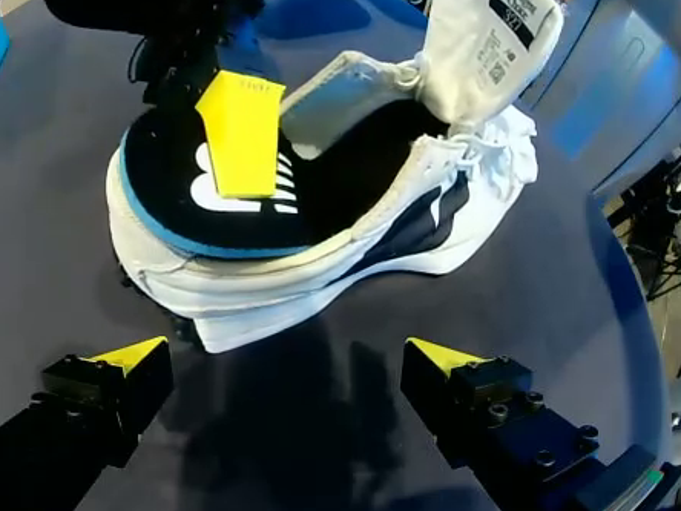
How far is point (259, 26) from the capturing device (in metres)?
0.296

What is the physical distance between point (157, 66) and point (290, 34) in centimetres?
23.4

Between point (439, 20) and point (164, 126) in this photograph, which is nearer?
point (164, 126)

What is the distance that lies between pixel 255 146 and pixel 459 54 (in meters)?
0.106

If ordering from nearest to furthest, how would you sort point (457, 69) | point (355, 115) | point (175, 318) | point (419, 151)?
point (419, 151), point (457, 69), point (355, 115), point (175, 318)

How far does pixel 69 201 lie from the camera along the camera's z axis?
186 mm

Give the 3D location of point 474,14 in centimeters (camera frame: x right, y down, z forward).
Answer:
(6.6, -10.4, 10.7)

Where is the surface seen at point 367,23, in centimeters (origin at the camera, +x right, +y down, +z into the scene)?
(4.5, -28.3, 32.8)

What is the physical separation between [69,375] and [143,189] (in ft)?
0.186

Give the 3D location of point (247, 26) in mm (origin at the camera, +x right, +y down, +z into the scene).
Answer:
(-32, -85, 96)

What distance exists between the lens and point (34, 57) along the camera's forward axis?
0.775 feet

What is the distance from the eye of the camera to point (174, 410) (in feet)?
0.514

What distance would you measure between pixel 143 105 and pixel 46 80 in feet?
0.611

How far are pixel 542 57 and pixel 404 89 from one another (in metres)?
0.073

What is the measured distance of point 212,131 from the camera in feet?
0.300

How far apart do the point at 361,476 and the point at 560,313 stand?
0.196 metres

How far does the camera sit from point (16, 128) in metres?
0.195

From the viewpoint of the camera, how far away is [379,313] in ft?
0.657

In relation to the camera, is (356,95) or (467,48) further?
(356,95)

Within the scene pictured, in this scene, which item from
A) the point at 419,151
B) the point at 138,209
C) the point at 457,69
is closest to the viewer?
the point at 138,209

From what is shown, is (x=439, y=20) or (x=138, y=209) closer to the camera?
(x=138, y=209)

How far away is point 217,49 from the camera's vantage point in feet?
0.273

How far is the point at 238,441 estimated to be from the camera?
0.519 feet
